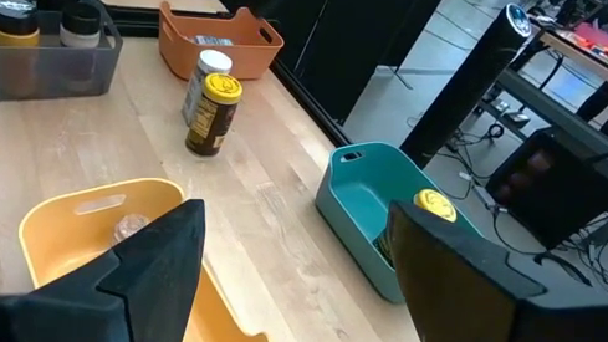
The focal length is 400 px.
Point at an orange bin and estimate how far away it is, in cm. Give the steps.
Location: (183, 57)
Edges: (159, 40), (280, 47)
Apparent size = sqrt((280 - 159)^2 + (47 - 40)^2) = 121 px
Actual size ≈ 20.3 cm
Depth = focal length * actual size / apparent size = 400 * 20.3 / 121 = 67.1 cm
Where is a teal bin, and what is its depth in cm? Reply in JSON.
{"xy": [373, 178], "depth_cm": 59.9}
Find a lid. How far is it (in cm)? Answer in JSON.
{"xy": [14, 10], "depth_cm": 45.4}
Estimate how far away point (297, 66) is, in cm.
184.8
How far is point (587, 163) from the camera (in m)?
1.980
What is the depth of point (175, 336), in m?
0.081
